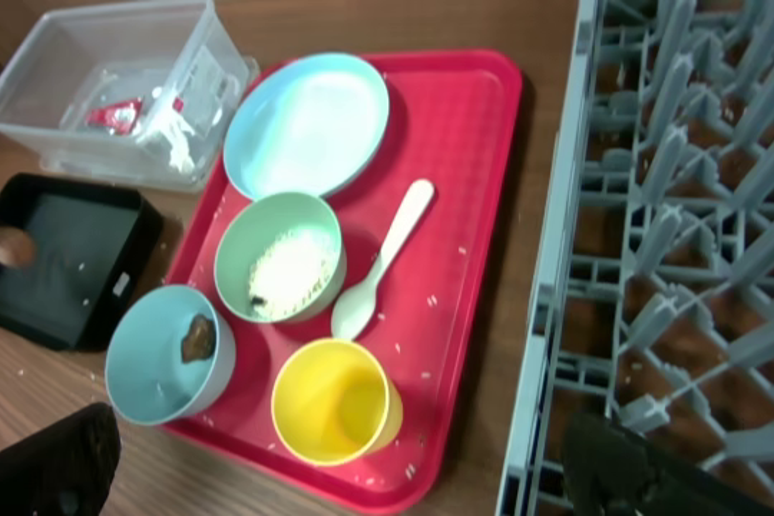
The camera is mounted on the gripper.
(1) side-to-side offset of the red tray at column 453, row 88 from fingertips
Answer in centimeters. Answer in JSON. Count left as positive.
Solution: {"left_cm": -10.7}
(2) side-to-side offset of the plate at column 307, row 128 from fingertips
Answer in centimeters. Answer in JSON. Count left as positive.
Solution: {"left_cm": 3.7}
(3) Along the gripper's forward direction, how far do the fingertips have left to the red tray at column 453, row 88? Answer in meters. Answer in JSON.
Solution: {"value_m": 0.402}
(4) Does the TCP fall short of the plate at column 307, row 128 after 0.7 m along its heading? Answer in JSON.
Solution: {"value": false}
